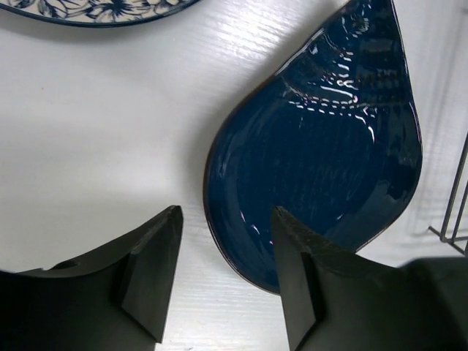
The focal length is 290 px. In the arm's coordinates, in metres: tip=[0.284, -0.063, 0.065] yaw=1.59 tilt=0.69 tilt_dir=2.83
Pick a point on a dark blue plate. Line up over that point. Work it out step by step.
Dark blue plate: at (320, 144)
Spot straight below the gripper: (214, 194)
Error right in the image ~ 0.079 m
Error up in the image ~ 0.026 m
Image right, in the arm's axes = (cos(yaw), sin(yaw)) = (cos(1.59), sin(1.59)) = (-0.019, 1.000)
Image up, in the arm's axes = (-sin(yaw), cos(yaw)) = (-1.000, -0.019)
Move = error right * image right + error up * image up = 0.079 * (-0.019, 1.000) + 0.026 * (-1.000, -0.019) = (-0.028, 0.079) m
Goal = tip + move = (0.284, -0.063) + (-0.028, 0.079) = (0.256, 0.016) m
Length of the move = sqrt((-0.028)**2 + 0.079**2) = 0.084 m
Lined up to begin with (within 0.02 m)? 0.084 >= 0.02, so no
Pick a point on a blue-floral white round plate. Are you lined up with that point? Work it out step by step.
Blue-floral white round plate: at (95, 14)
Spot straight below the gripper: (214, 194)
Error right in the image ~ -0.058 m
Error up in the image ~ 0.099 m
Image right, in the arm's axes = (cos(yaw), sin(yaw)) = (cos(1.59), sin(1.59)) = (-0.019, 1.000)
Image up, in the arm's axes = (-sin(yaw), cos(yaw)) = (-1.000, -0.019)
Move = error right * image right + error up * image up = -0.058 * (-0.019, 1.000) + 0.099 * (-1.000, -0.019) = (-0.098, -0.060) m
Goal = tip + move = (0.284, -0.063) + (-0.098, -0.060) = (0.186, -0.123) m
Length of the move = sqrt((-0.098)**2 + (-0.060)**2) = 0.115 m
Lined up (within 0.02 m)? 0.115 >= 0.02, so no
